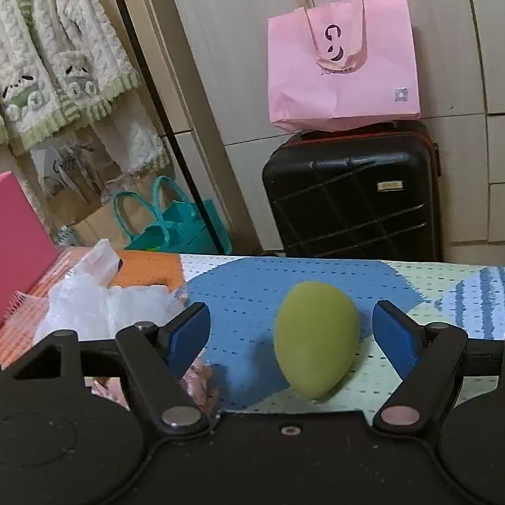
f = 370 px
Question: Would you mind estimating how wide the green egg-shaped sponge at (x=316, y=330) is, in centimeters?
Answer: around 3.7 centimetres

Question: Which is farther out, the green egg-shaped sponge at (x=316, y=330) or the pink tote bag at (x=341, y=61)?
Answer: the pink tote bag

Question: Figure out whether the colourful bag at (x=178, y=229) or the black suitcase at (x=355, y=193) is nearer the camera.
Answer: the black suitcase

Question: Can you estimate how far the pink tote bag at (x=341, y=61) is from the black suitcase at (x=355, y=193), in centimeters?
Answer: around 26.8 centimetres

